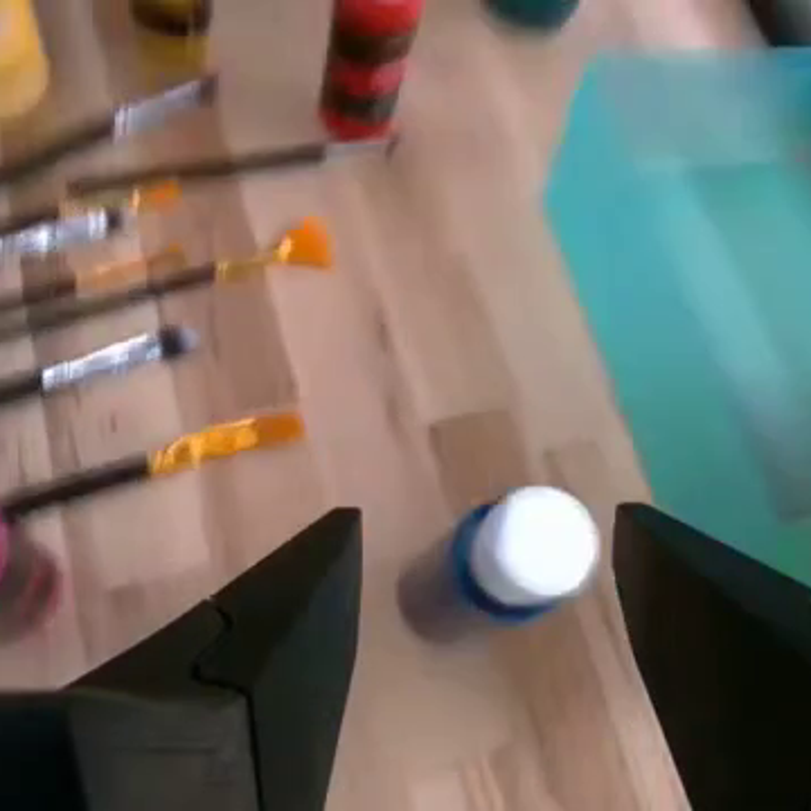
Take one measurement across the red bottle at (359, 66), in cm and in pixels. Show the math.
Actual size ≈ 3.1 cm
Opposite edges: (326, 61), (402, 73)
Size in pixels = sqrt((402 - 326)^2 + (73 - 61)^2) = 77 px
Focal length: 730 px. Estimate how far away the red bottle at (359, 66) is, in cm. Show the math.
Depth = focal length * actual size / size in pixels = 730 * 3.1 / 77 = 29.4 cm
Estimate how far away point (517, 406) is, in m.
0.300
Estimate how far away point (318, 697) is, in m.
0.079
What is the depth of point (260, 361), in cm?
28.0
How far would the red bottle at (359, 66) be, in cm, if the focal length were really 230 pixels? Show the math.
Depth = focal length * actual size / size in pixels = 230 * 3.1 / 77 = 9.3 cm
